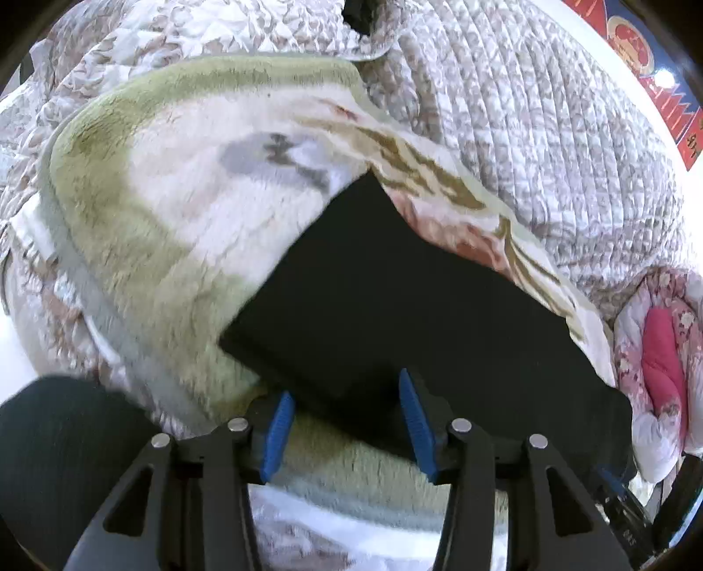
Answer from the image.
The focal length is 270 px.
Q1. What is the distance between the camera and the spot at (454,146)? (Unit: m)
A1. 0.40 metres

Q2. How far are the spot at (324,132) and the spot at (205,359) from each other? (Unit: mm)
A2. 204 millimetres

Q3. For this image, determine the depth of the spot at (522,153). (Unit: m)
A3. 0.37 metres

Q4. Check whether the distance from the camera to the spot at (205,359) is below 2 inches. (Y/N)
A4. N

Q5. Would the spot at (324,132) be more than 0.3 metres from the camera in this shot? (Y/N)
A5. N

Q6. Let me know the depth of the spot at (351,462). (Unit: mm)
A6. 107 millimetres

